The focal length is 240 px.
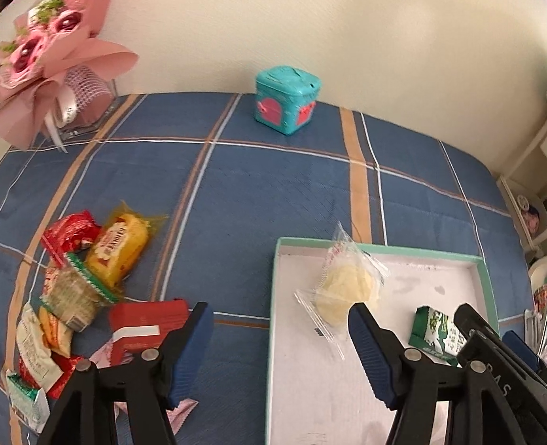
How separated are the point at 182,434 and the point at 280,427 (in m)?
0.090

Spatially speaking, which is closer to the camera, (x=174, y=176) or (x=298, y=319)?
(x=298, y=319)

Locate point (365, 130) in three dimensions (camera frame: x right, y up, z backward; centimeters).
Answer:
(16.4, 17.1, -39.7)

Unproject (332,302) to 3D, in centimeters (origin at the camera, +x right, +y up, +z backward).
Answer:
(4.7, -6.3, -18.1)

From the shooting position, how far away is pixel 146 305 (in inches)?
6.88

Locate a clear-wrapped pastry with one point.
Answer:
[345, 293]

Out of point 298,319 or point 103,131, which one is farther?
point 103,131

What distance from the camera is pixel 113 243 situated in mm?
189

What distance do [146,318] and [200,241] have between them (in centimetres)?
10.3

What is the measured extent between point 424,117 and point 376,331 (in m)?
0.503

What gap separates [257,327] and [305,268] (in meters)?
0.077

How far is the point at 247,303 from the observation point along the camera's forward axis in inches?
8.65

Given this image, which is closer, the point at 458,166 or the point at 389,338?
the point at 389,338

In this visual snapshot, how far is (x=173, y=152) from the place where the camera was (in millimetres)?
314

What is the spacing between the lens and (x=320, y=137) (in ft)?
1.190

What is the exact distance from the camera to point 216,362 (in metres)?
0.187

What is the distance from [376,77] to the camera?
1.188 feet

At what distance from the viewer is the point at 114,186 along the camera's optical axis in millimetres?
277
